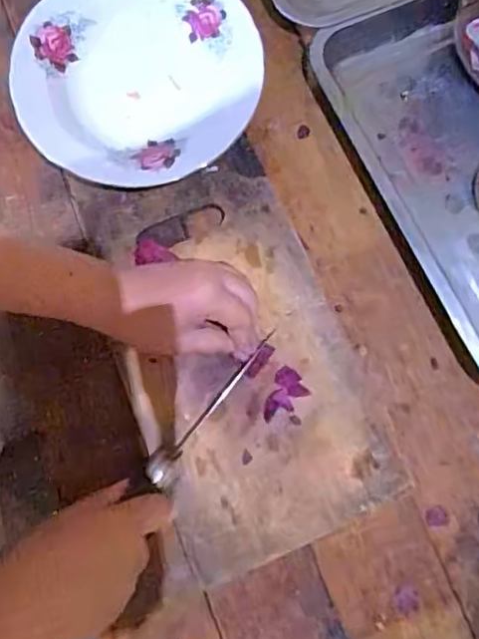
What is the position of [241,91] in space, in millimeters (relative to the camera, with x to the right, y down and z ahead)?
(2, -202, 505)

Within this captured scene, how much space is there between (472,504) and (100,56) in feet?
1.589

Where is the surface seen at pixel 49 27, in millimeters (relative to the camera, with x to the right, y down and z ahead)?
(-172, -263, 493)

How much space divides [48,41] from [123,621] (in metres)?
0.475

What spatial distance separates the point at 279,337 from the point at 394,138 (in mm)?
207

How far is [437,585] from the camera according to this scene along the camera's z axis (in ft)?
1.671

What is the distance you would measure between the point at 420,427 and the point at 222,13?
0.390 meters

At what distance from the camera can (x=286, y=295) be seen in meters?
0.509

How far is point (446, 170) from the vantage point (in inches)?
20.69

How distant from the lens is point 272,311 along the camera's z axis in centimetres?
50.6

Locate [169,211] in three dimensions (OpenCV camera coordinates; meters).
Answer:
(-0.061, -0.095, 0.515)

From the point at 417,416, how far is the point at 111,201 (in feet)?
1.012

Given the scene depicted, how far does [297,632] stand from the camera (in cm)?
50.4

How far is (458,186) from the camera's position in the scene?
523 millimetres

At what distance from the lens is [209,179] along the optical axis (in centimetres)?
51.9

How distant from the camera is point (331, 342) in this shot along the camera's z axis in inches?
19.93

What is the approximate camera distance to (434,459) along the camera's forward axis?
20.23 inches

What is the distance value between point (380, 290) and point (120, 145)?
259 mm
